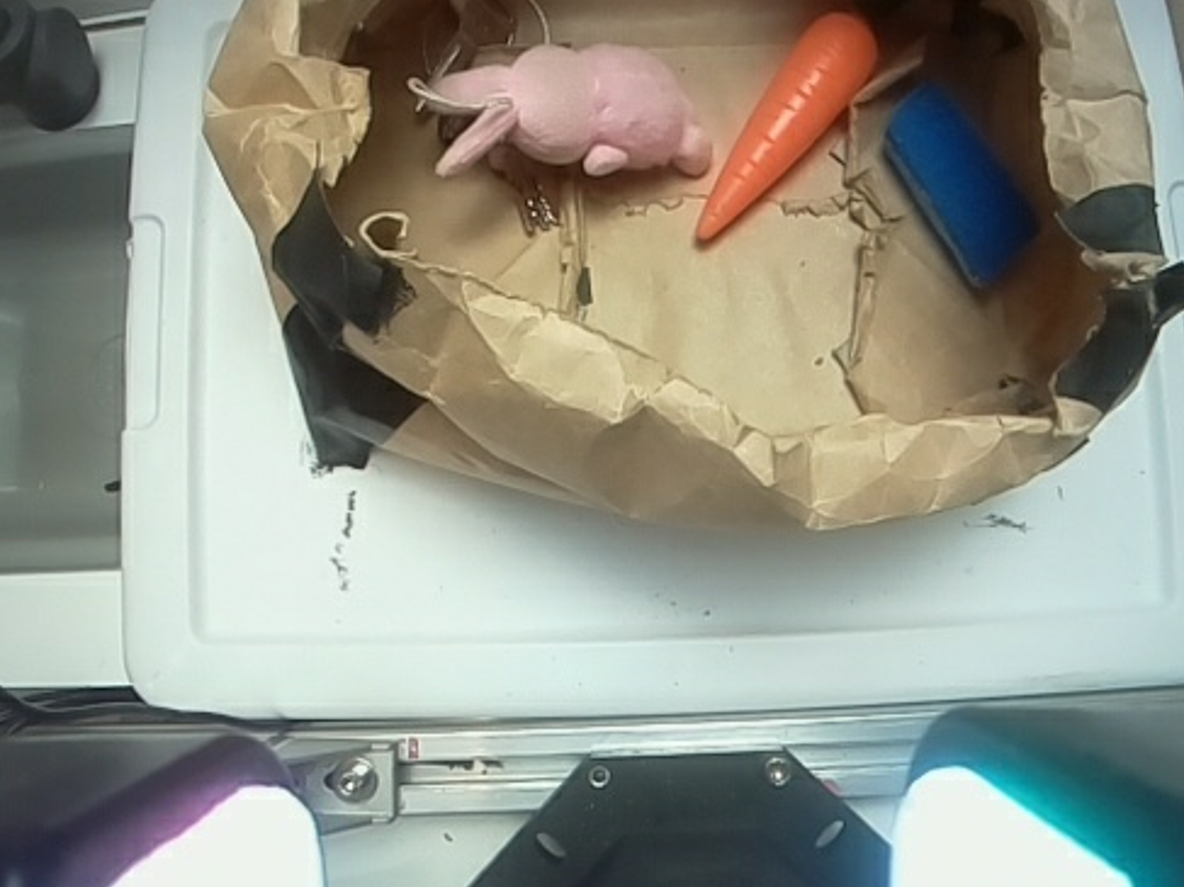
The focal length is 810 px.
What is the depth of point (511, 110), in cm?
25.8
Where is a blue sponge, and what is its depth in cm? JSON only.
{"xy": [968, 198], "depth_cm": 27.8}
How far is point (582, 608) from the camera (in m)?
0.295
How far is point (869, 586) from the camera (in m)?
0.292
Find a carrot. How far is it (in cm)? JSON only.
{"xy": [832, 61], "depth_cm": 27.8}
